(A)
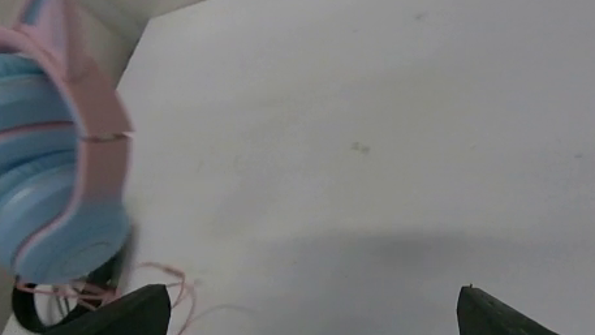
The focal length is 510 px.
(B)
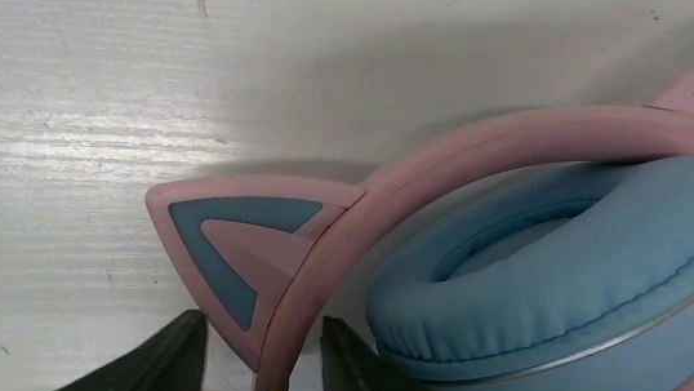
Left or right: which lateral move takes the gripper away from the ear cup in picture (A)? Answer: right
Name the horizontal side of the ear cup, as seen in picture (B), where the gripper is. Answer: left
